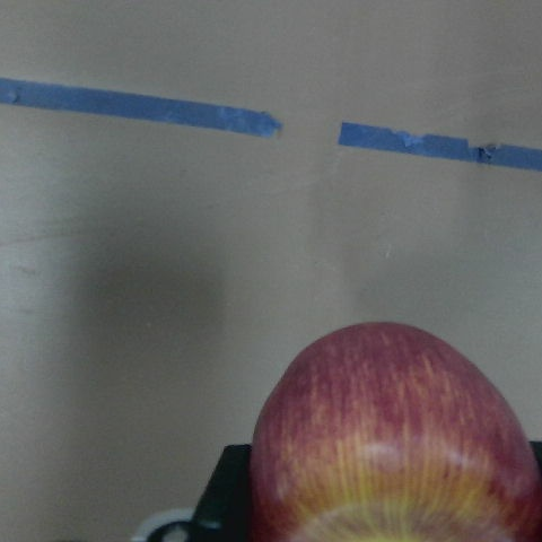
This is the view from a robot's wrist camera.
Prompt: Sideways, where's the apple seen at [385, 440] compared to the fingertips? Measure in centimeters.
Response: Left by 0.2 cm.

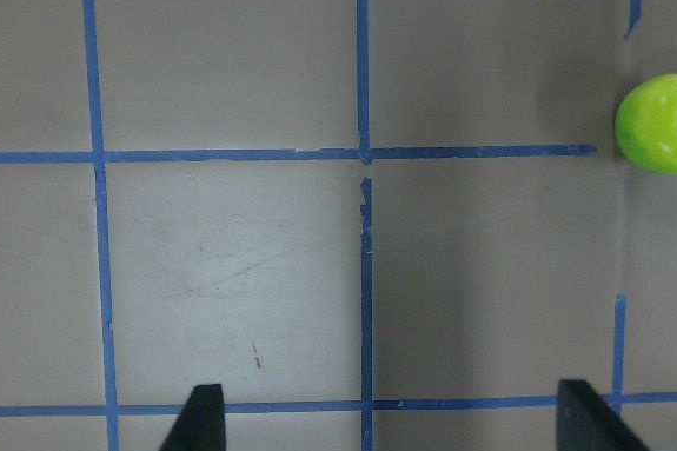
Prompt: Sideways, where's the apple seen at [666, 118] compared to the fingertips? Measure in centimeters.
Response: Right by 24.6 cm.

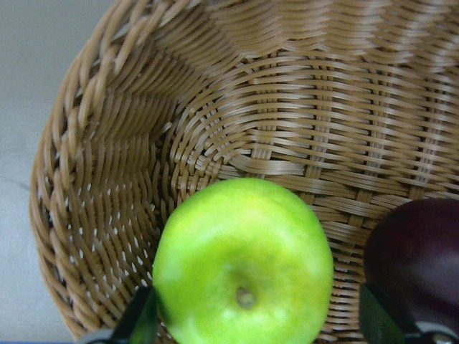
Prompt: Sideways, where's the apple seen at [242, 265] compared to the fingertips? Measure in centimeters.
Response: Left by 0.7 cm.

